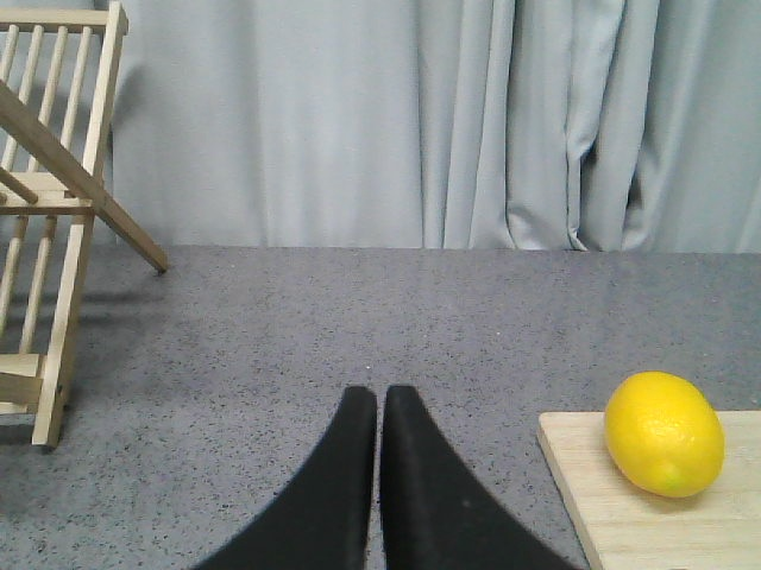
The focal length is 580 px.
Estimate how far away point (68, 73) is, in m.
0.58
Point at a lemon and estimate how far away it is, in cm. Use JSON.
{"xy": [665, 432], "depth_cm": 34.4}
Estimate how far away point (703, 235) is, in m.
0.77
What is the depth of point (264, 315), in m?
0.58
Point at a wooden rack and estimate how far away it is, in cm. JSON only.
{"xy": [52, 227], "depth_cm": 47.5}
